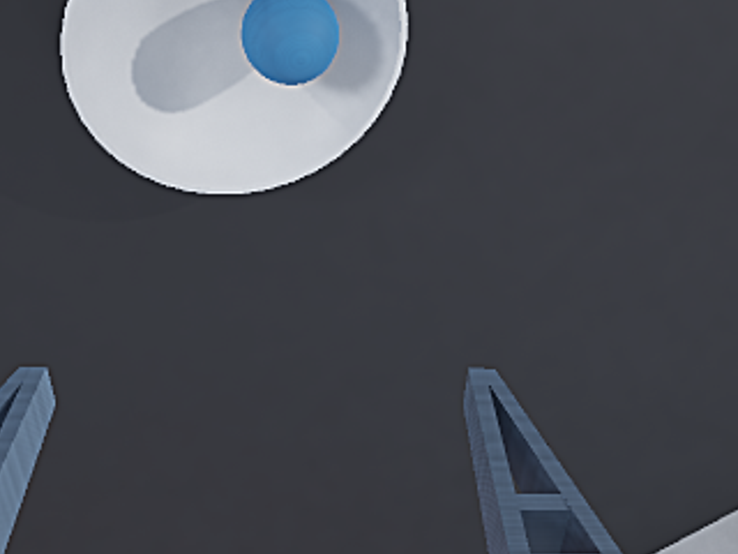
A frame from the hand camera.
> How far does the bowl at (185, 42) lie from the point of view of this shot? Answer in cm.
37.0 cm.
> What's the camera depth reading for the ball at (289, 33)? Answer in cm.
33.5 cm.
> Identify the one closer to the camera: the surface at (367, 522) or the surface at (556, 148).
The surface at (556, 148).
